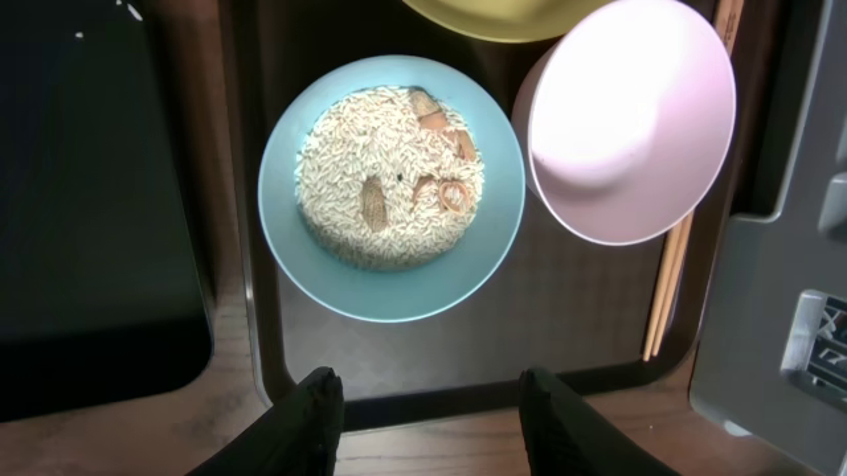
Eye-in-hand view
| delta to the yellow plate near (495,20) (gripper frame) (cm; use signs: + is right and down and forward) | [3.6, -7.6, 17.7] |
